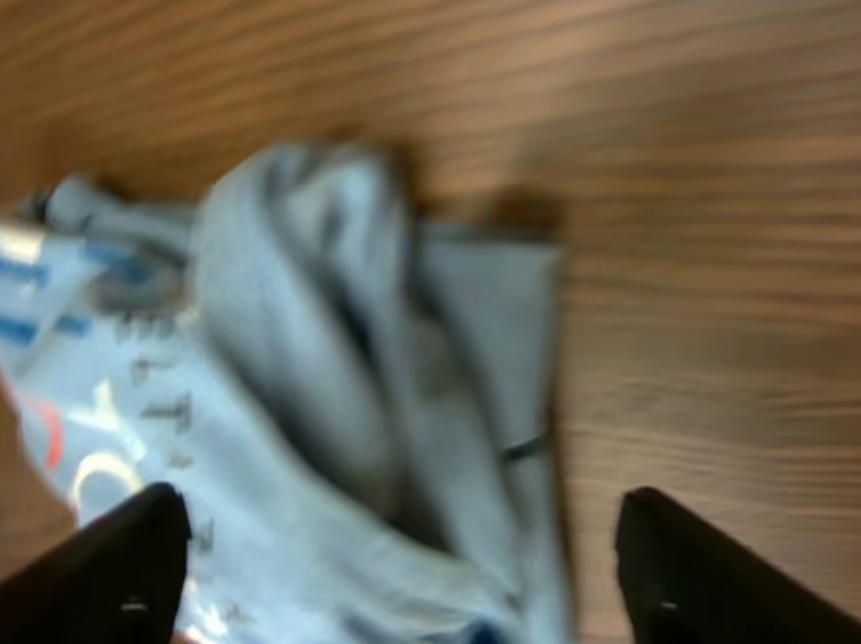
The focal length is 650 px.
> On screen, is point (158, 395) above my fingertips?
Yes.
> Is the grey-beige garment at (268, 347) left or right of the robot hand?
It's left for the grey-beige garment at (268, 347).
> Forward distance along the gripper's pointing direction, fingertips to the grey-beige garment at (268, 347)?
Approximately 70 mm.
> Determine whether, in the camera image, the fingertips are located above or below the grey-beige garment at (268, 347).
The fingertips appear below the grey-beige garment at (268, 347) in the camera image.
